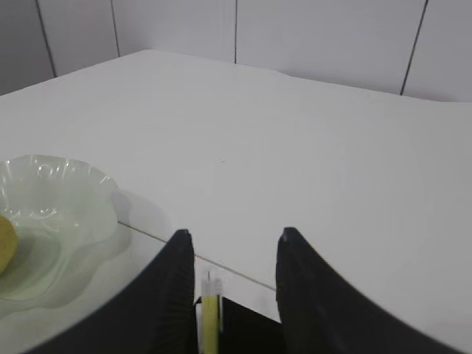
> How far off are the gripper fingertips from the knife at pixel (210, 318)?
approximately 9.0 centimetres
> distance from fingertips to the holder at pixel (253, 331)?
approximately 9.5 centimetres
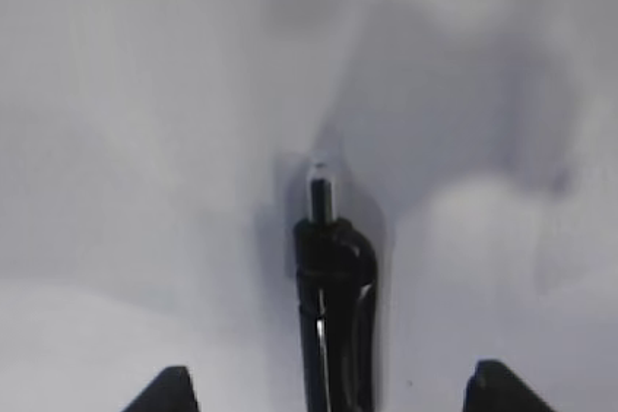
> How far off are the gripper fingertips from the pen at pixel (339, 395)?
approximately 2.6 centimetres
